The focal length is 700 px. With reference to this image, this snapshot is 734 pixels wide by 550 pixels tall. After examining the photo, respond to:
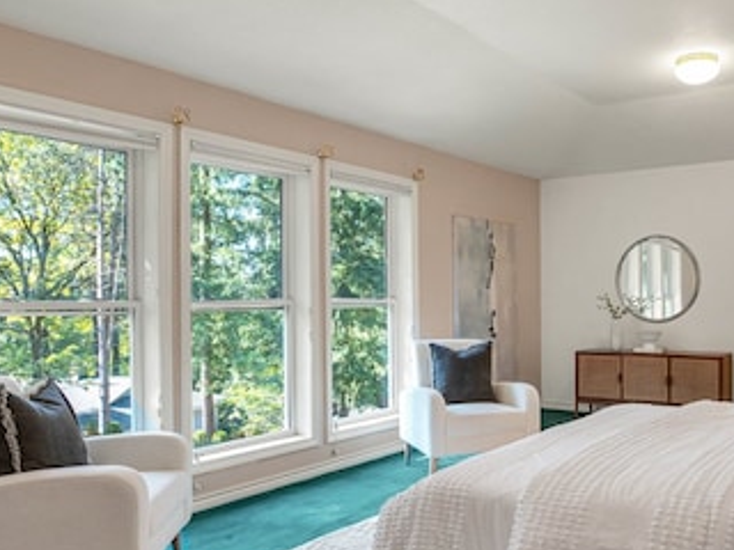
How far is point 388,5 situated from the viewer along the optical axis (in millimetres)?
3641

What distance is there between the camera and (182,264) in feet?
13.0

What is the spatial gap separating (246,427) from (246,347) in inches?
19.1

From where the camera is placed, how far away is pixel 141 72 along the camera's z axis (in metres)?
3.85

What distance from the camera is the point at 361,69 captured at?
4.21 m

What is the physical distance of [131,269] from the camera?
3.99 metres

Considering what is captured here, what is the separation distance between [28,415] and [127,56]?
1.90 meters

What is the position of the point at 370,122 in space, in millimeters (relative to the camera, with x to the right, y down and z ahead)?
(51, -1035, 4879)

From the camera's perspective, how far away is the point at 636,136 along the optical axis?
18.4ft

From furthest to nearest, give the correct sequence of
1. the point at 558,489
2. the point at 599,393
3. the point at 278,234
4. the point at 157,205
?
the point at 599,393
the point at 278,234
the point at 157,205
the point at 558,489

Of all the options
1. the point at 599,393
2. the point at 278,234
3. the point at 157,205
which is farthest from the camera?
the point at 599,393

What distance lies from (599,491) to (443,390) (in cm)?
293

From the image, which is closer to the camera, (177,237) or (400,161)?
(177,237)

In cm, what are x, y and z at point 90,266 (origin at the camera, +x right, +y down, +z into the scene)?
(-134, -3, 385)

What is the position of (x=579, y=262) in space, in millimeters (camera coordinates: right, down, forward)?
(2072, -126, 6571)

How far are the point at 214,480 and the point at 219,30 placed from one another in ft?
7.73

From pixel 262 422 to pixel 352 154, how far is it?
186 cm

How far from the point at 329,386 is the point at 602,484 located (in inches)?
121

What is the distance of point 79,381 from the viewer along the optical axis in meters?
3.80

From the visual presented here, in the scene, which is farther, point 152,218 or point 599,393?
point 599,393

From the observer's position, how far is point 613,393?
19.2 ft

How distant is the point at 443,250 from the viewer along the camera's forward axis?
5.60 meters
